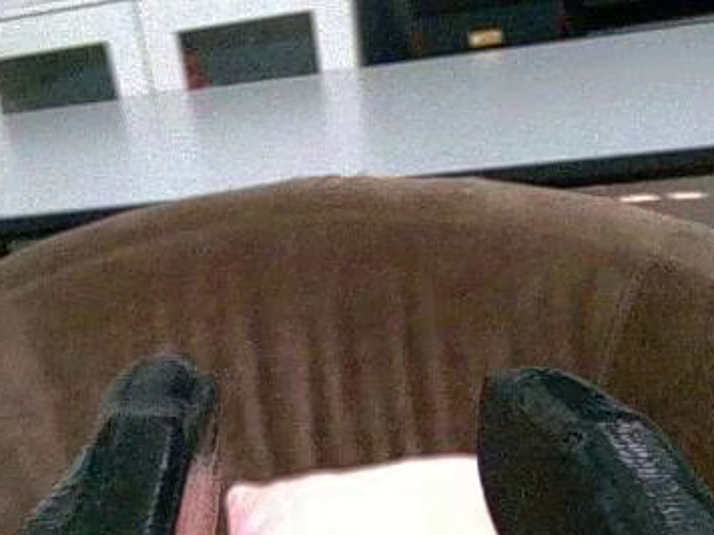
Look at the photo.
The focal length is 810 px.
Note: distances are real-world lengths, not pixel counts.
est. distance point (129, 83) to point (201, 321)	32.6 inches
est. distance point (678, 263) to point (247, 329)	11.4 inches
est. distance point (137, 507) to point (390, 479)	19.7 inches
